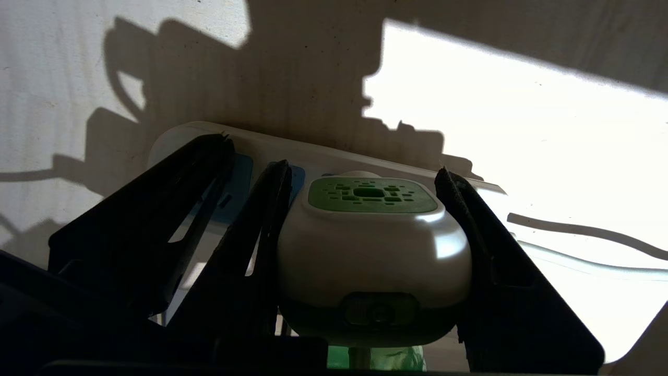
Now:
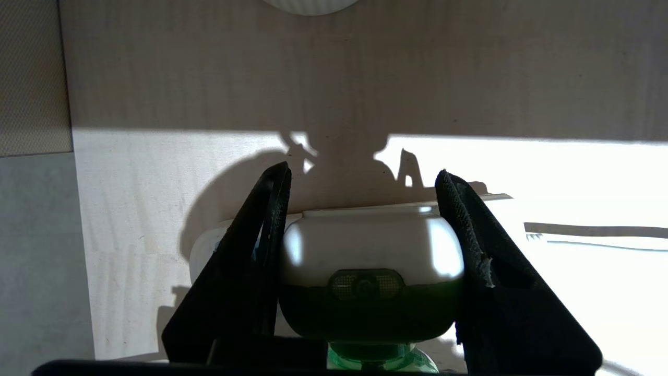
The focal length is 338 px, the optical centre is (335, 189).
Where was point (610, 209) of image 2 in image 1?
[599, 106]
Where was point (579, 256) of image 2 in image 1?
[548, 147]
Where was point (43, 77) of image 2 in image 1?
out of view
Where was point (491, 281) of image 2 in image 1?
on the gripper
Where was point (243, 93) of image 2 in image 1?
out of view
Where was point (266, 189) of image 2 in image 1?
on the gripper
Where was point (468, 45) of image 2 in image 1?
out of view
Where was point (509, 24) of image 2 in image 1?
out of view
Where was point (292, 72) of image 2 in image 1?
out of view
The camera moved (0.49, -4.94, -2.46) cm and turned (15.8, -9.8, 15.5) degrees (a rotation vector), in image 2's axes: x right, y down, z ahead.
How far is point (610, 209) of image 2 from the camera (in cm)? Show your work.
In image 1: (599, 106)
Lens distortion: small
With the camera's turn undone = (599, 106) rotated by (-15.8, 9.8, -15.5) degrees = (661, 113)
Shift in y = 113 - 209 = -96 px
Pixels from centre = 113 - 189 = -76 px
Depth = (focal length * move down - pixels from centre * move ahead) / shift = (338 * (-4.94) - (-76) * (-2.46)) / (-96) = (-1669.72 - 186.96) / (-96) = -1856.68 / (-96) = 19.3 cm
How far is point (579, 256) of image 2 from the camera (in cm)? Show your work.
In image 1: (548, 147)
Lens distortion: small
With the camera's turn undone = (548, 147) rotated by (-15.8, 9.8, -15.5) degrees = (624, 170)
Shift in y = 170 - 256 = -86 px
Pixels from centre = 170 - 189 = -19 px
Depth = (focal length * move down - pixels from centre * move ahead) / shift = (338 * (-4.94) - (-19) * (-2.46)) / (-86) = (-1669.72 - 46.74) / (-86) = -1716.46 / (-86) = 20.0 cm
